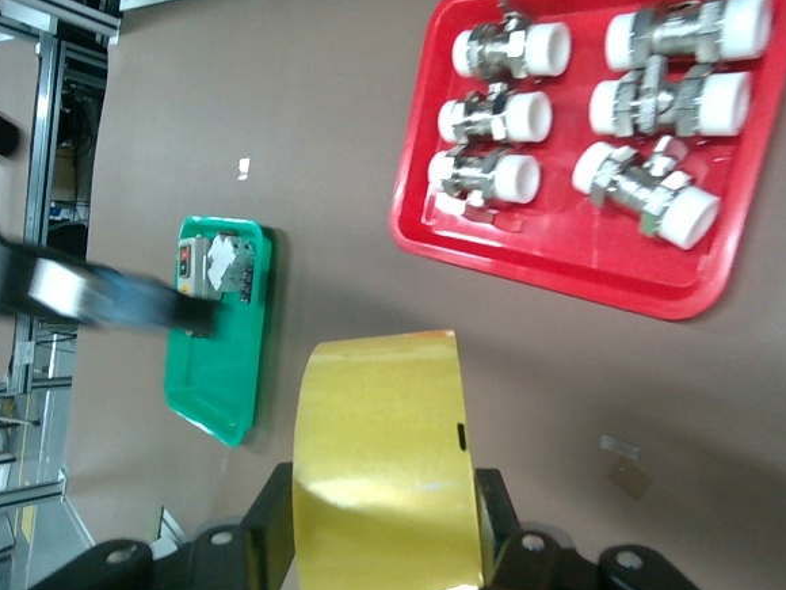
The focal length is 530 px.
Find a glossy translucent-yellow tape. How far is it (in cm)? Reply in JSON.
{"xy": [386, 514], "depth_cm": 13.5}
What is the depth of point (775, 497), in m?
0.358
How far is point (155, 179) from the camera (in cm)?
103.6
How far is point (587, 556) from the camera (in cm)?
44.3
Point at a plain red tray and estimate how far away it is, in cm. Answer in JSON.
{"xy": [564, 246], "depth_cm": 46.2}
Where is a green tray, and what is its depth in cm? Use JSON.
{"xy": [212, 372], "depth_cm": 84.5}
